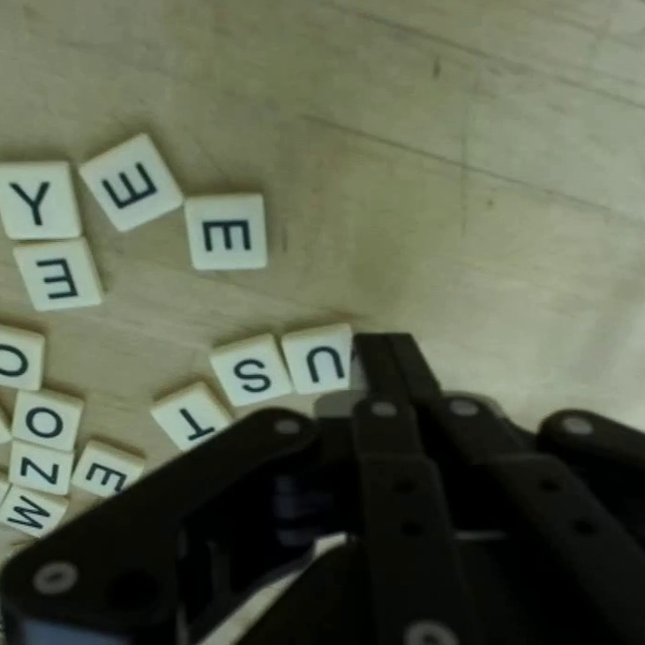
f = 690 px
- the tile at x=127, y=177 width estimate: 0.019 metres.
